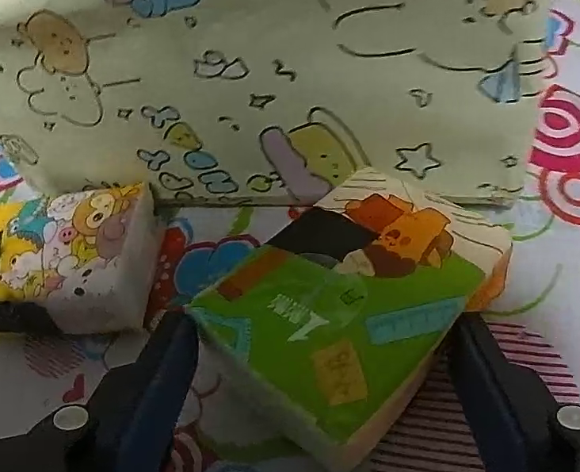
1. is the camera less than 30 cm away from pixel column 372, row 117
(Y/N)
Y
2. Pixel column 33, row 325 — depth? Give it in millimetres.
It's about 147 mm away.
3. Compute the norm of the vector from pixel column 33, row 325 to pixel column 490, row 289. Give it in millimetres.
Around 142 mm, point to point.
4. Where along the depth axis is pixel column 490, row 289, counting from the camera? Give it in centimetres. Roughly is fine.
Estimated at 12 cm.
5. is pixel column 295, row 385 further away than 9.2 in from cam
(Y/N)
N
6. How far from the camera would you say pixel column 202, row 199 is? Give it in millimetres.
I'd estimate 172 mm.
